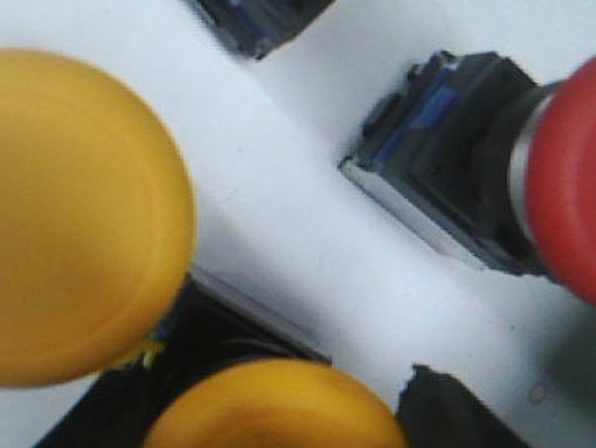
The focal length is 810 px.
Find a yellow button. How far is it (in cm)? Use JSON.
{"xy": [15, 215], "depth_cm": 9.0}
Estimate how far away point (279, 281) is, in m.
0.18
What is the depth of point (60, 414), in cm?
17.0
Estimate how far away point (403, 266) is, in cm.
18.6
